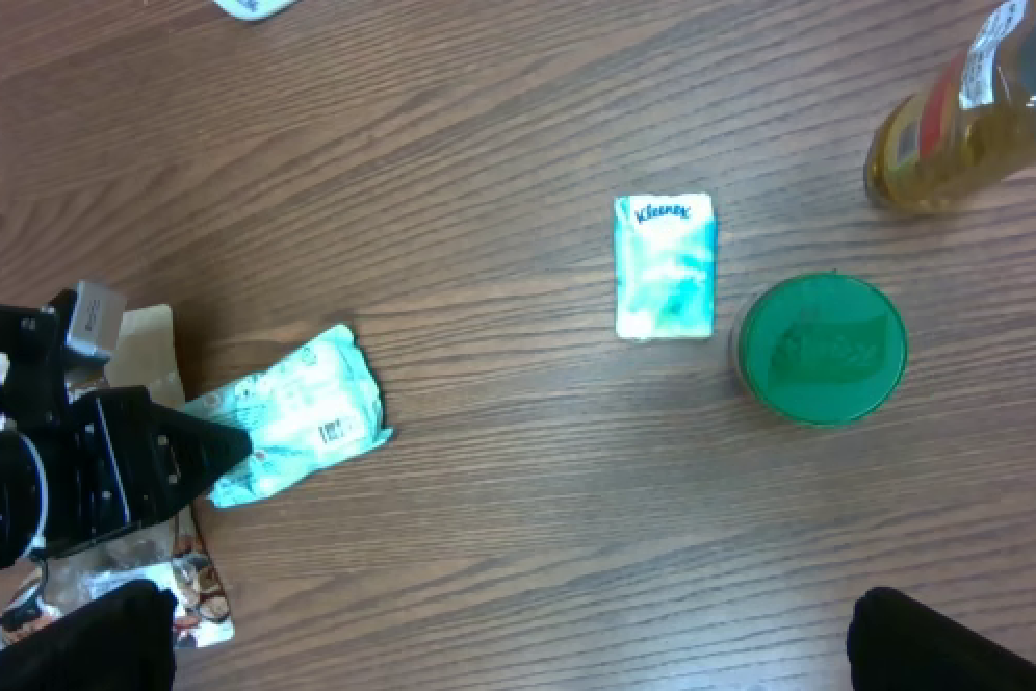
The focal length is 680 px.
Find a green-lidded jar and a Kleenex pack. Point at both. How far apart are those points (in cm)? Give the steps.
Green-lidded jar: pixel (820, 348), depth ≈ 28.3 cm
Kleenex pack: pixel (662, 265), depth ≈ 35.0 cm
Offset across the image ≈ 7.0 cm
Depth offset = 35.0 - 28.3 = 6.7 cm
Straight-line distance = √(offset across the image² + depth offset²) = √(7.0² + 6.7²) = 9.7 cm
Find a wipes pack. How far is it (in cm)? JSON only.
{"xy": [296, 417], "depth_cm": 40.6}
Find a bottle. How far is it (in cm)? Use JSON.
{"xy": [970, 115], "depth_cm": 23.5}
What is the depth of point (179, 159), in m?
0.440
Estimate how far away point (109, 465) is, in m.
0.309
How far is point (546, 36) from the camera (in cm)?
38.3
